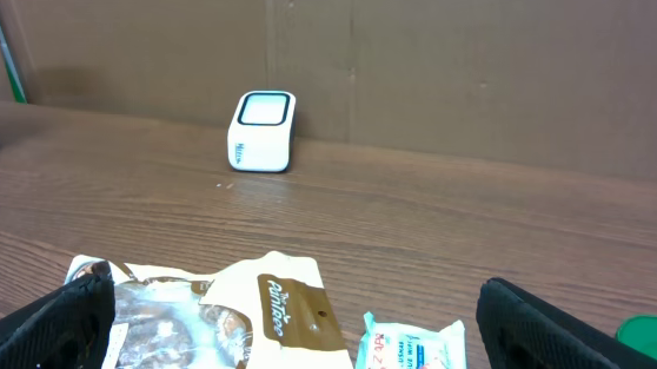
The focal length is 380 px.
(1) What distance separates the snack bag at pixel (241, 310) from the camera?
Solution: Estimated at 11.5 inches.
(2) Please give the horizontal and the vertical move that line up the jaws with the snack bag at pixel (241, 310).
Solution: Slide 1.7 inches left and 6.2 inches down.
